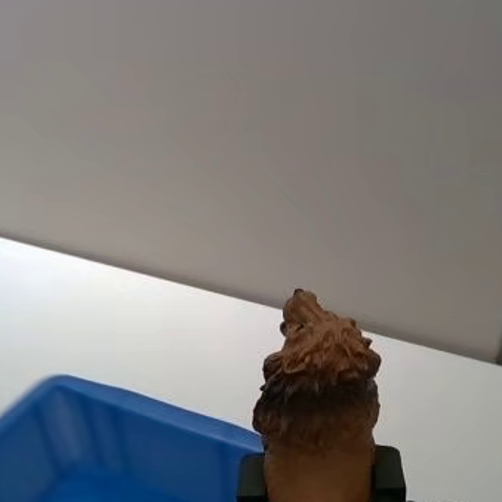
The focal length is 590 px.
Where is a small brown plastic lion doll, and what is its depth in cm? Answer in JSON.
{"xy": [317, 425], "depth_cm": 15.5}
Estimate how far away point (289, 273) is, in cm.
54.8
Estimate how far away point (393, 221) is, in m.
0.476
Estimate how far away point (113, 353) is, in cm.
50.0
